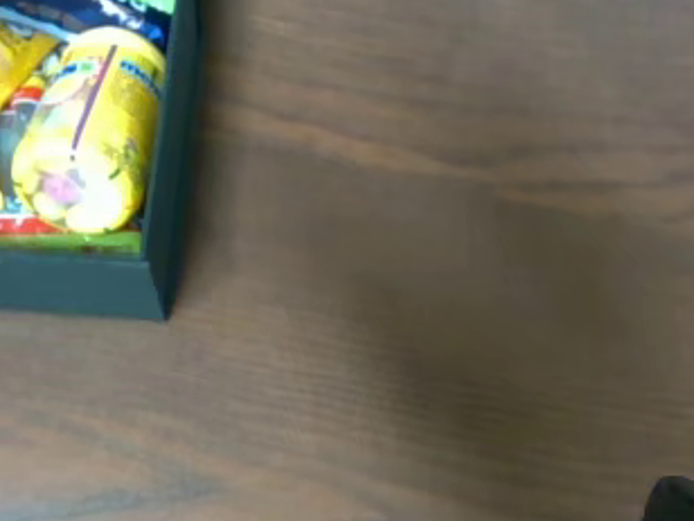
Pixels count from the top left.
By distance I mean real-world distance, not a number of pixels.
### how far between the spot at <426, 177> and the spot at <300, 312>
Straight-line distance, the spot at <426, 177> to the spot at <300, 312>: 4.1 inches.

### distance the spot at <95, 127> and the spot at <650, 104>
Between the spot at <95, 127> and the spot at <650, 104>, the distance is 12.5 inches.

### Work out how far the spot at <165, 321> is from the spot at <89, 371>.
distance from the spot at <165, 321> to the spot at <89, 371> is roughly 1.7 inches

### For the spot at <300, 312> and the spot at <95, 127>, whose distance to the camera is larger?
As for the spot at <300, 312> and the spot at <95, 127>, the farther away is the spot at <300, 312>.

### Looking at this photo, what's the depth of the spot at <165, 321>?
The spot at <165, 321> is at a depth of 13.9 inches.

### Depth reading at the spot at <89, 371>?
From where the picture was taken, the spot at <89, 371> is about 13.4 inches away.

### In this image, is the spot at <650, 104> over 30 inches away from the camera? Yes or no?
No.

